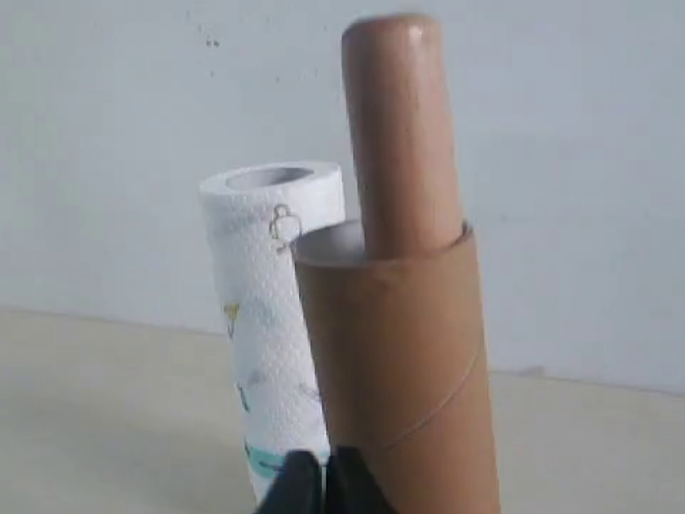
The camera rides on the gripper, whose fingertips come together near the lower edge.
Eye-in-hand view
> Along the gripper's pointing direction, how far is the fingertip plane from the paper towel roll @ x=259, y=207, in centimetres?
28.2 centimetres in the pointing direction.
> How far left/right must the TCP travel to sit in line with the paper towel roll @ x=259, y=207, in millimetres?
Around 34 millimetres left.
